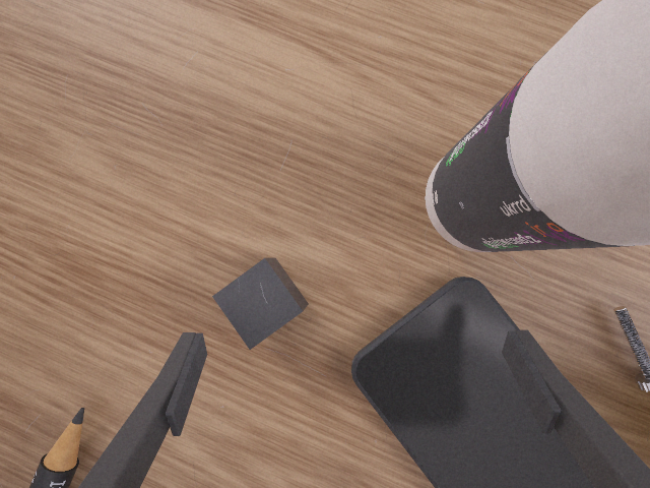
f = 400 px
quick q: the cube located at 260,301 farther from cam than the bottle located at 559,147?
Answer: Yes.
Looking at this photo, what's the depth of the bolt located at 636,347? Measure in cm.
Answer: 17.2 centimetres, roughly.
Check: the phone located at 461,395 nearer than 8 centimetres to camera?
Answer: No.
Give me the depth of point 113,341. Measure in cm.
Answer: Point 113,341 sits about 19.1 centimetres away.
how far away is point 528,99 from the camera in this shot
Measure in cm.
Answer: That's 8.3 centimetres.
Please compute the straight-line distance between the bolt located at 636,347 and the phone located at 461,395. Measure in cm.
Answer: My estimate is 7.8 centimetres.
